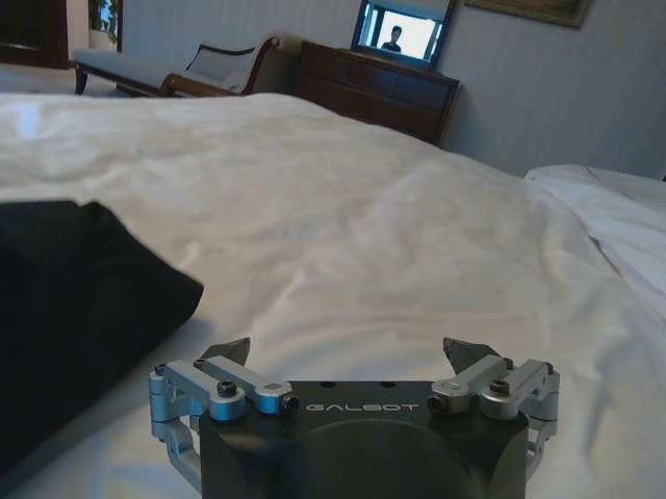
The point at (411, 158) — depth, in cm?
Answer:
Estimated at 103.4 centimetres.
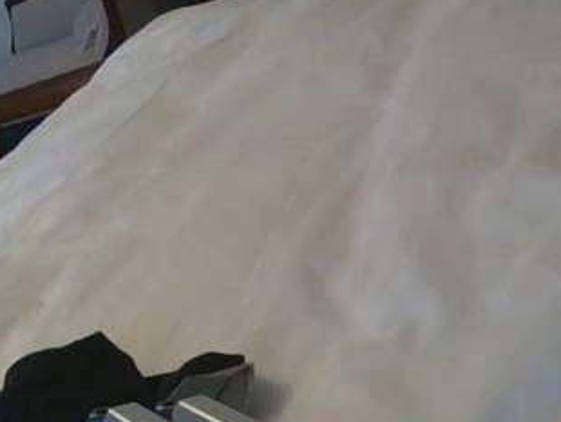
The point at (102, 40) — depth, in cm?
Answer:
Estimated at 306.4 centimetres.
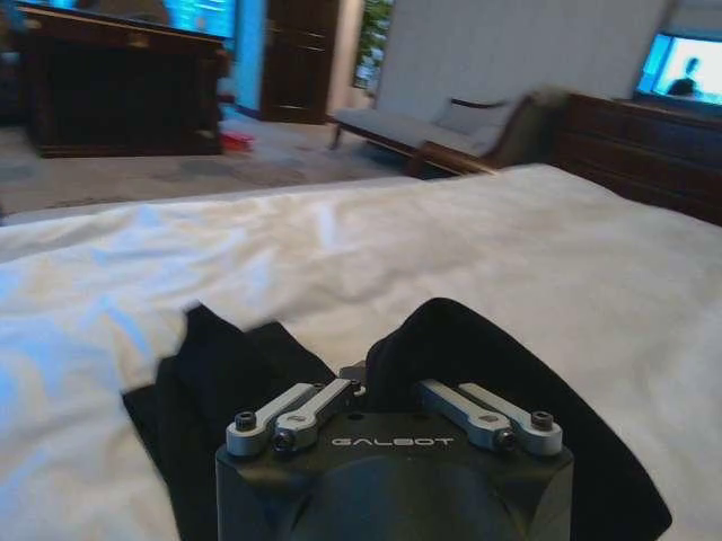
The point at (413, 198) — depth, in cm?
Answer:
Estimated at 96.5 centimetres.
